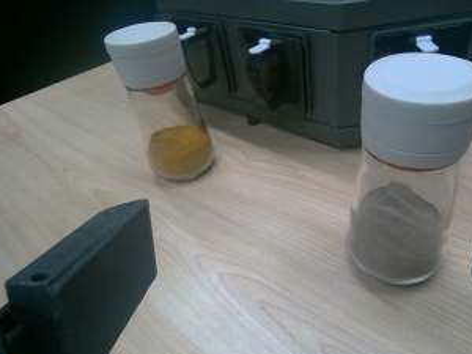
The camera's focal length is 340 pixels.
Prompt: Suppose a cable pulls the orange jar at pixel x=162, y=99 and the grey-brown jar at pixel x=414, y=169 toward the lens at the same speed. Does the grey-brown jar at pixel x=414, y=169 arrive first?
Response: Yes.

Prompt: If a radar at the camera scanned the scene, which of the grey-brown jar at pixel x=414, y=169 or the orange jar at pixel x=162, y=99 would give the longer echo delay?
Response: The orange jar.

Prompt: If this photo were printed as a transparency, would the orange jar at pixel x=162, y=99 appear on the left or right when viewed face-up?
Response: Left.

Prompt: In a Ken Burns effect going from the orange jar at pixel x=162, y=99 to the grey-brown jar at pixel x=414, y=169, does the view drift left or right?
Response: Right.

